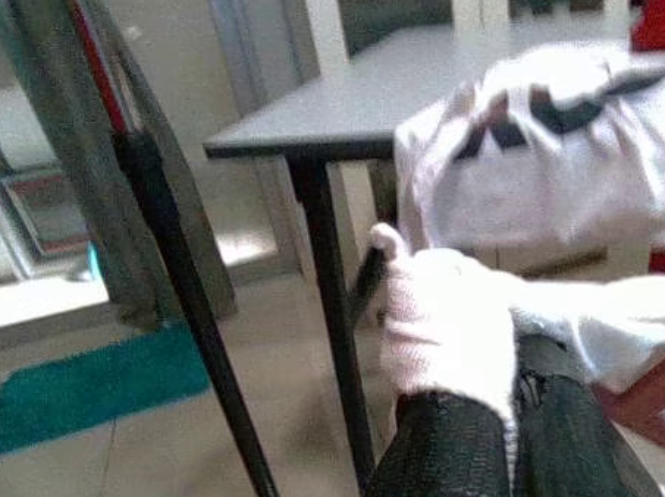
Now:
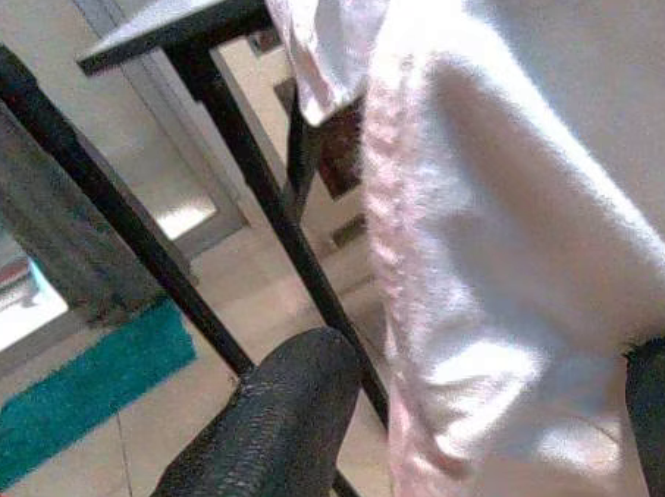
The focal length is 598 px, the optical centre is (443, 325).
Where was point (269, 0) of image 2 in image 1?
[397, 152]
